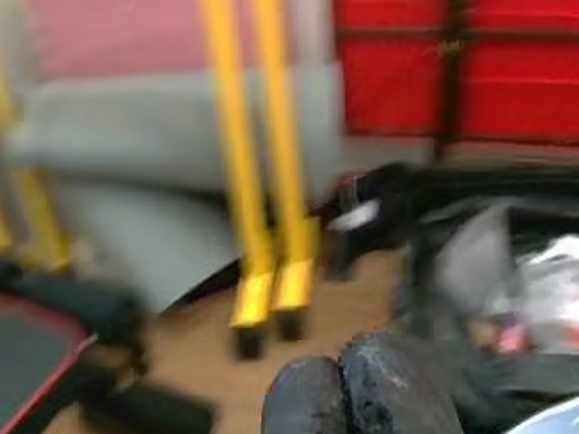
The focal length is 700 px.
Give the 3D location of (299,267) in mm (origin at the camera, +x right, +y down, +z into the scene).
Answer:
(22, 98, 1346)

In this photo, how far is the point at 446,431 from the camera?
72 mm

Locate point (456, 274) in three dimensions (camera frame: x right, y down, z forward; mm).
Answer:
(241, 82, 983)

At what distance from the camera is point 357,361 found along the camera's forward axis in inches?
3.32

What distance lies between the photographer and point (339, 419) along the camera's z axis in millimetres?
78

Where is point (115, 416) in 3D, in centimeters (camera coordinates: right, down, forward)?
(-22.3, 25.6, 88.5)

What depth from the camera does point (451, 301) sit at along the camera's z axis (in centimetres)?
94.2

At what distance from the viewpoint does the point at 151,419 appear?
86.5cm

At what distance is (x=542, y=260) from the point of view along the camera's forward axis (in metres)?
1.038

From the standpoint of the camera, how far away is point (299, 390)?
8.3 cm

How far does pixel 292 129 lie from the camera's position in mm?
1211

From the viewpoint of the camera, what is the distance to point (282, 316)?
1251 mm
